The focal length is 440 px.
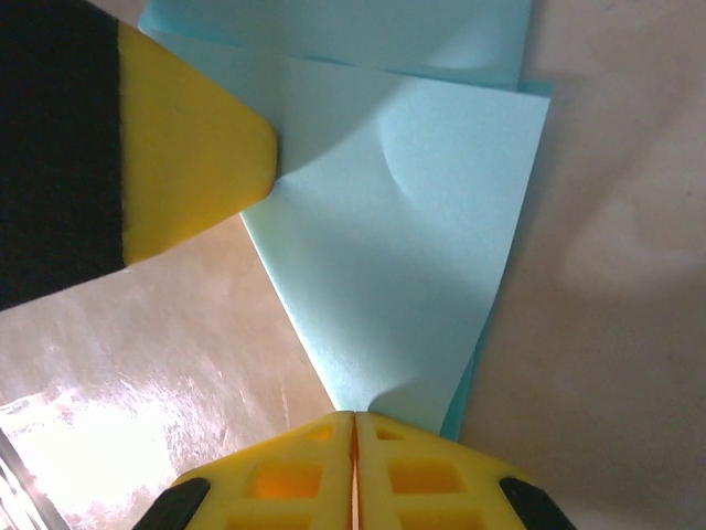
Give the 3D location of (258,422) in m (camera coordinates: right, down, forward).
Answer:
(-0.026, 0.042, 0.120)

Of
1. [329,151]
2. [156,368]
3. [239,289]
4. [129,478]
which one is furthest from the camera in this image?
[129,478]

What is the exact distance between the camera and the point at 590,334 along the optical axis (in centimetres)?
7.0

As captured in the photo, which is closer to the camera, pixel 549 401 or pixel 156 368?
pixel 549 401

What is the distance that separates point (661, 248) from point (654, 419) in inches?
1.05

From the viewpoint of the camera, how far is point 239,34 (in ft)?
0.32

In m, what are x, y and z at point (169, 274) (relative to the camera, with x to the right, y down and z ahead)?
(-0.055, 0.001, 0.130)

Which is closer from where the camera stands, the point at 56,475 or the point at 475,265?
the point at 475,265

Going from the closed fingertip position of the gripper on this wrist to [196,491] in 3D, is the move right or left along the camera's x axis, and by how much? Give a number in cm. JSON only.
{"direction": "left", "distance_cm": 2.3}

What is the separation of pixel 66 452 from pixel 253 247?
0.558 feet

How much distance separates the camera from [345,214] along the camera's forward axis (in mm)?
90

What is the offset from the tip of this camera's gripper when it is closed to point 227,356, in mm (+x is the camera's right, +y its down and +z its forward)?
(-36, -11, 28)

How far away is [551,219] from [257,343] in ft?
0.25

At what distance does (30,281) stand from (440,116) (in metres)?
0.07

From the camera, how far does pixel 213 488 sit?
6.1 centimetres

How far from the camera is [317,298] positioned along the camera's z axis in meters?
0.10

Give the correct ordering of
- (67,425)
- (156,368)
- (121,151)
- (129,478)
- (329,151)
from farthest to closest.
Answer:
(67,425)
(129,478)
(156,368)
(329,151)
(121,151)

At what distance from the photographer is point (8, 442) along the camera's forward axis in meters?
0.25

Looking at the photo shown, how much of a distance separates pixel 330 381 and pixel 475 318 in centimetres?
3.9

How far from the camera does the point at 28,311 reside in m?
0.20

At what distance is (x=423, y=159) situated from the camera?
7.9 centimetres

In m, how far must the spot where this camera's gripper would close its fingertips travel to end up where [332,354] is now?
0.02

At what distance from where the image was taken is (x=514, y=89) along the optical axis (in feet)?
0.23

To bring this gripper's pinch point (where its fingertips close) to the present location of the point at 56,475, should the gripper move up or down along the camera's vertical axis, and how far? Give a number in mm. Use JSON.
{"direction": "down", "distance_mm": 67}

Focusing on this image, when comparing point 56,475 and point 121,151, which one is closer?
point 121,151

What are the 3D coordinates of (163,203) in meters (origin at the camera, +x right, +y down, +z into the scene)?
(-0.030, -0.011, 0.069)

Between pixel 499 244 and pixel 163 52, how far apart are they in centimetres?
6.1
